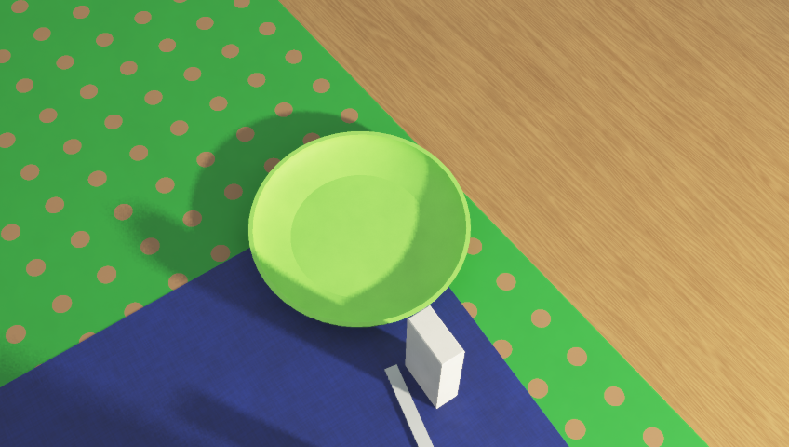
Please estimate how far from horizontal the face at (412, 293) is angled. About 23°.
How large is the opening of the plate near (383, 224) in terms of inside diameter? About 17.2 cm.
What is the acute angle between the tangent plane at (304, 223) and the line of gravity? About 90°.
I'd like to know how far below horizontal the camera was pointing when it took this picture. About 61°.
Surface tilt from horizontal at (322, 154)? About 34°.
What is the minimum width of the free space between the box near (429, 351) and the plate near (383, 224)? About 2.5 cm.
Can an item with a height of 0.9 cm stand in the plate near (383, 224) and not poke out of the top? Yes.
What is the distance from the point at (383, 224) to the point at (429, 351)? About 17.0 cm.
